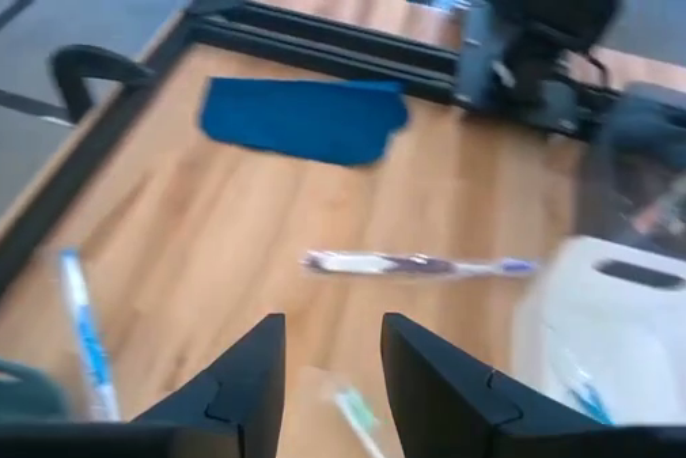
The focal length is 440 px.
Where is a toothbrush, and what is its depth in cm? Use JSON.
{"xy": [329, 262], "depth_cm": 35.9}
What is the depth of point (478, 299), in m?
0.353
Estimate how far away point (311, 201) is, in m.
0.395
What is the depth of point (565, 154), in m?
0.450
